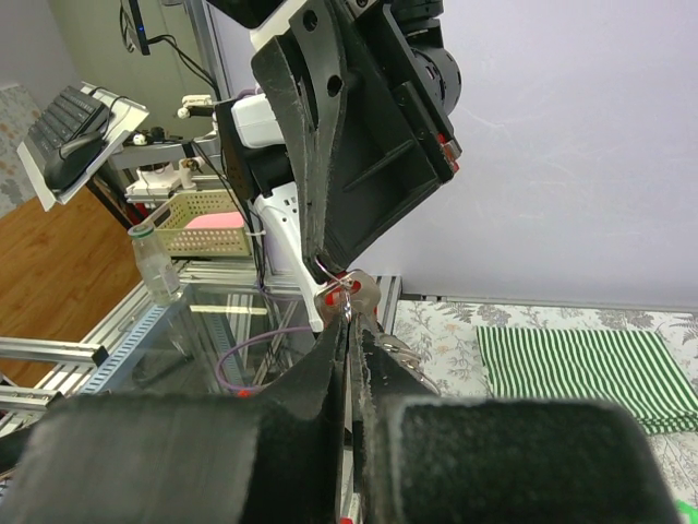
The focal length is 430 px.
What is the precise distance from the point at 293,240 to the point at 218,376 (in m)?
0.305

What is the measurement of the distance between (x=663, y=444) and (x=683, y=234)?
377mm

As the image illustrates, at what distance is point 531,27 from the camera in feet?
1.981

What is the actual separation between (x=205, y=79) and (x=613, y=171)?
0.690 meters

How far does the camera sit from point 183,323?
843 millimetres

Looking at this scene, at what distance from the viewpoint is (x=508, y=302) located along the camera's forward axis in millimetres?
804

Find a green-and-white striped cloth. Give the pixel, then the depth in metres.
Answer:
[578, 373], 0.628 metres

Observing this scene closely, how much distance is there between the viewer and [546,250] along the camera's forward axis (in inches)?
31.07

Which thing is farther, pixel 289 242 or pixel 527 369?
pixel 527 369

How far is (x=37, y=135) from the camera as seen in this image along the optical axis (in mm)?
776

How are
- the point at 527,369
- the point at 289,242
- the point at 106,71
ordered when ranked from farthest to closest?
the point at 106,71, the point at 527,369, the point at 289,242

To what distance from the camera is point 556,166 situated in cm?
70.2

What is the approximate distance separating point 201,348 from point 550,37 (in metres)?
0.755

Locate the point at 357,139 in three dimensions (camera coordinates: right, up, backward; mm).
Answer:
(2, 56, -187)

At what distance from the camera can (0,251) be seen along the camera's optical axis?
1.718 m

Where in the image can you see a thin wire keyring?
(347, 307)

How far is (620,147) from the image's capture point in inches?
26.25

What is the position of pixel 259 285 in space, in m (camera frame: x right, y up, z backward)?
(-0.198, -0.039, -0.902)

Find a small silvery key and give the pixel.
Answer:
(362,290)

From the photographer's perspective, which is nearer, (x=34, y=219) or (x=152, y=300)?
(x=152, y=300)
